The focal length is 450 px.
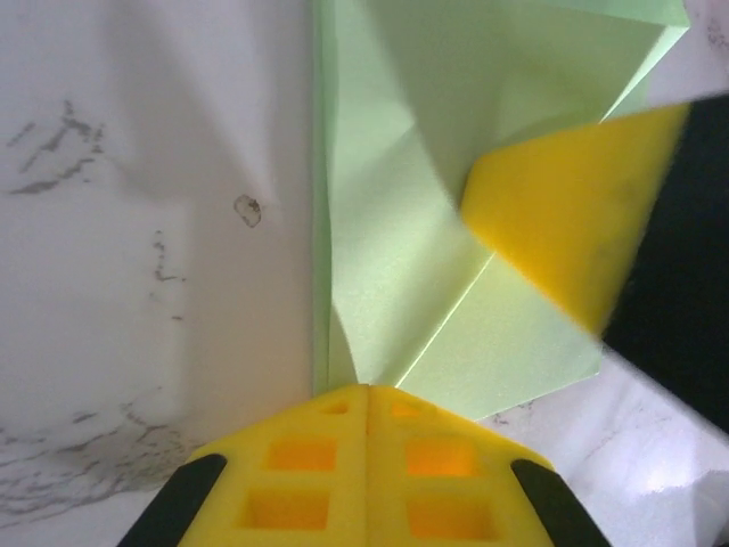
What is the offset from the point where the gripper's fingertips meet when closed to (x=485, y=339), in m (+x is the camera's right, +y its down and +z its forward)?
(0.029, -0.013, 0.013)

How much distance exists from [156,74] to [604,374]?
146mm

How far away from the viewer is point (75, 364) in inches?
2.50

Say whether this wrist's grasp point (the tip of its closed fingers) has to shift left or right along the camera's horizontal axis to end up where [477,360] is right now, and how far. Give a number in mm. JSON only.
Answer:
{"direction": "right", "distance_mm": 27}

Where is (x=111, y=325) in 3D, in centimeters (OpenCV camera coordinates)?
(-3.7, 0.8, 6.5)

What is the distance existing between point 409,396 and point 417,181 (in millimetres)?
41

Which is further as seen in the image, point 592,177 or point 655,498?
point 655,498

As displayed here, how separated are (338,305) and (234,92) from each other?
1.59 inches

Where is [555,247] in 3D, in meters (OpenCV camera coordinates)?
(0.031, -0.004, 0.071)

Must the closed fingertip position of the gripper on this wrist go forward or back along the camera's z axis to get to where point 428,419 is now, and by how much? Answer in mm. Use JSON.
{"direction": "back", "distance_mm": 21}

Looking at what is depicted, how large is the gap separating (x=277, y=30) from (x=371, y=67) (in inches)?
0.66

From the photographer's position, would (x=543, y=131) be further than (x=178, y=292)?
Yes

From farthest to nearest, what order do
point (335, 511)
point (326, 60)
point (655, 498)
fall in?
point (655, 498), point (326, 60), point (335, 511)

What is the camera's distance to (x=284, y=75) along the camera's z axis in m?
0.069

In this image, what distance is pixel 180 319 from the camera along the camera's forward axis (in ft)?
0.229

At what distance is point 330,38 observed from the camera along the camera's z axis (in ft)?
0.235

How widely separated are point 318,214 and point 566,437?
112 mm

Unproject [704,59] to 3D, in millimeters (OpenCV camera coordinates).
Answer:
(100, -62, 130)

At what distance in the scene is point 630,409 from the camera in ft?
0.515

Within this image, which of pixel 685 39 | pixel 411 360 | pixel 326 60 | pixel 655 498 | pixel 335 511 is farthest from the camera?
pixel 655 498

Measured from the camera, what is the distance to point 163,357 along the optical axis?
0.229ft

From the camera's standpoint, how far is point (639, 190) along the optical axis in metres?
0.061

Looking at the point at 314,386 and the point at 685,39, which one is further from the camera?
the point at 685,39

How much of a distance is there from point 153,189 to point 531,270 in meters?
0.061

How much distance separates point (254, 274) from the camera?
0.074 meters

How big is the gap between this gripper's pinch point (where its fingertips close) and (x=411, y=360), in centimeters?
1.4

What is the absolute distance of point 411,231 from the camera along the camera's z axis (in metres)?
0.088
